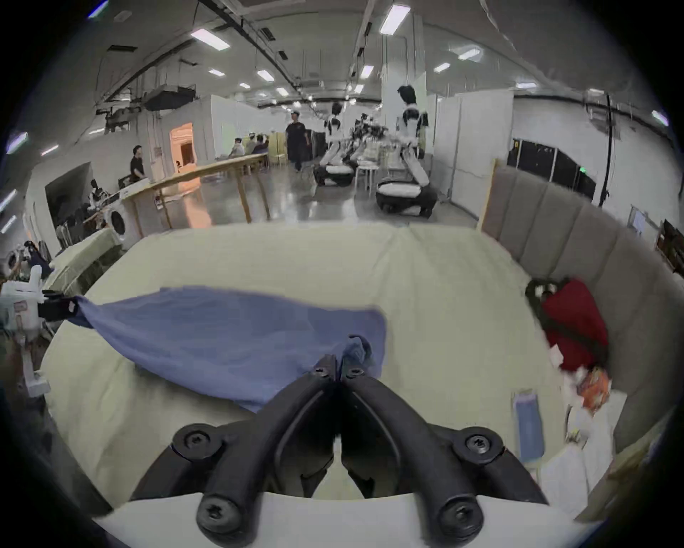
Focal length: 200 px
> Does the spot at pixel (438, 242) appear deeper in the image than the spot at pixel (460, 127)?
No
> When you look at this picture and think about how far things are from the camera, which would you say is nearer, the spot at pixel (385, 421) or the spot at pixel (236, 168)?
The spot at pixel (385, 421)
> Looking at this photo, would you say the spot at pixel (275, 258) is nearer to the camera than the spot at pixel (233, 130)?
Yes
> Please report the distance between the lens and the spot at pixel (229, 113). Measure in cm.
462 cm
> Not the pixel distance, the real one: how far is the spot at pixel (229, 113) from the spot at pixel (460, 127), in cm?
683 cm
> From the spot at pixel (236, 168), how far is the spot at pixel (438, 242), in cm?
163 cm
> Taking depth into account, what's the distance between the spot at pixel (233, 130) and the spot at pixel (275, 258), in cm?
740 cm
